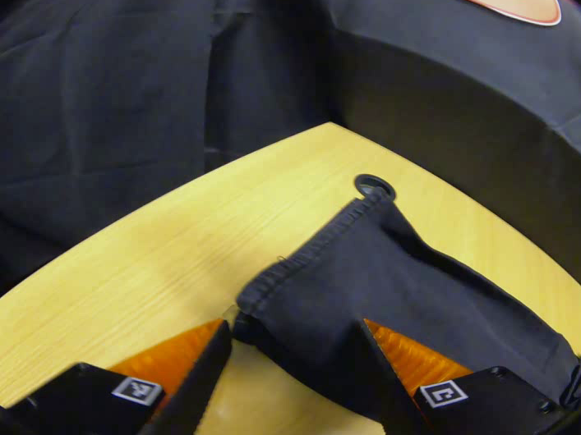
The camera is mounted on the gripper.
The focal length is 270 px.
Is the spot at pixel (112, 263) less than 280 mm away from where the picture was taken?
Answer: yes
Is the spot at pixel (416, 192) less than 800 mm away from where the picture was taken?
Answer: yes
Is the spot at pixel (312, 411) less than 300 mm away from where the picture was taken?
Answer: yes
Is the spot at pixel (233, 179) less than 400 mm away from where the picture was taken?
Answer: yes
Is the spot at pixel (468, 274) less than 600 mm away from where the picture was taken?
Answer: yes
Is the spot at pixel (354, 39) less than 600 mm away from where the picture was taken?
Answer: yes
